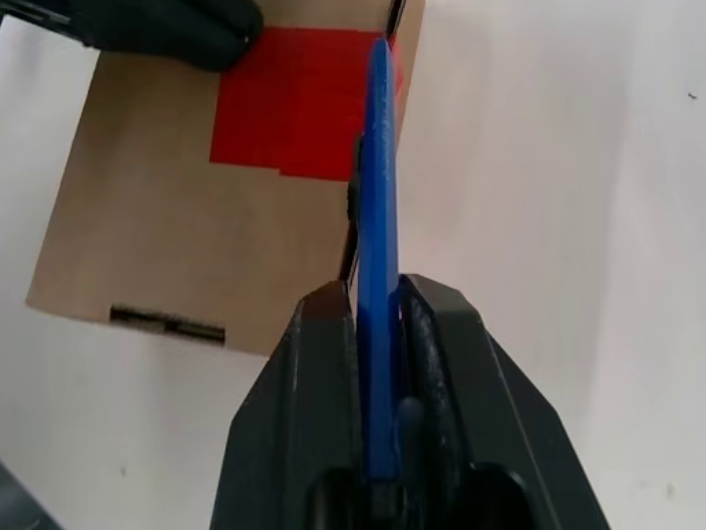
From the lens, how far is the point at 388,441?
0.219ft

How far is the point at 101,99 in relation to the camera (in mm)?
156

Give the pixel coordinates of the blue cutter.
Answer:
(379, 183)

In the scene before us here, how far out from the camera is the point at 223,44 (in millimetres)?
145

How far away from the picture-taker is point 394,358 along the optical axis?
0.07 metres

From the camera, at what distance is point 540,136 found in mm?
201

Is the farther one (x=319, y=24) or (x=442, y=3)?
(x=442, y=3)

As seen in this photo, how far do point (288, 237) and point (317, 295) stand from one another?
2.39 inches

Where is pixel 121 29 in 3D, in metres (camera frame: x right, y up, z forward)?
(-0.062, 0.063, 0.139)

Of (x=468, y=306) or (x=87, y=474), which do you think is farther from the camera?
(x=87, y=474)

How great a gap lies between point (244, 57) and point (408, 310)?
0.10m

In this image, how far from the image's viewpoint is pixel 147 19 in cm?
13.7

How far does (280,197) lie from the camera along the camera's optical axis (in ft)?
0.47

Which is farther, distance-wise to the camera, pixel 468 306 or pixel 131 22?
pixel 131 22

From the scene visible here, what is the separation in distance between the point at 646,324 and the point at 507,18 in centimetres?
12.8

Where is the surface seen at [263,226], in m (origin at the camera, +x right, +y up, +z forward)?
(-0.025, 0.011, 0.144)

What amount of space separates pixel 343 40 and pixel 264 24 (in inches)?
0.95

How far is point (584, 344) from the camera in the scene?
187 millimetres
